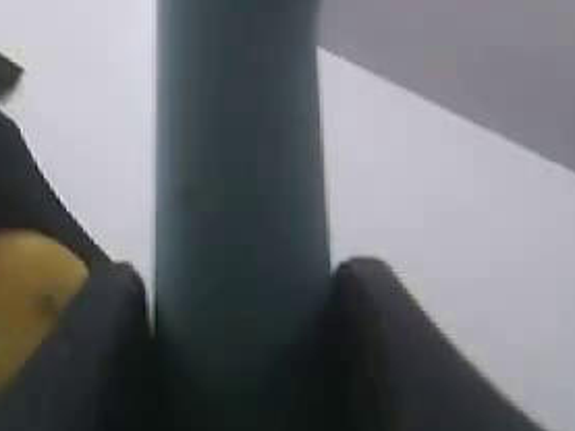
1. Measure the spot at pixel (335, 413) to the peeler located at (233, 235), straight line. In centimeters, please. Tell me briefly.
Looks like 2.2 cm.
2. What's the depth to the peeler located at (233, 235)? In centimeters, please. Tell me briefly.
Roughly 10.5 cm from the viewpoint.
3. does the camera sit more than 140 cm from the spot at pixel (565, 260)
no
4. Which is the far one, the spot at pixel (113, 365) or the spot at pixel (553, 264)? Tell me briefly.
I think the spot at pixel (553, 264).
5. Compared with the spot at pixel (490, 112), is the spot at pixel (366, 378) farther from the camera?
no
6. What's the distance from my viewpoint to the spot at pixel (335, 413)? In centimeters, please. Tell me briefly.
That's 11.1 cm.
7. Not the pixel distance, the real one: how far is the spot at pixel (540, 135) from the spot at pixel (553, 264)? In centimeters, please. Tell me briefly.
Approximately 61.5 cm.
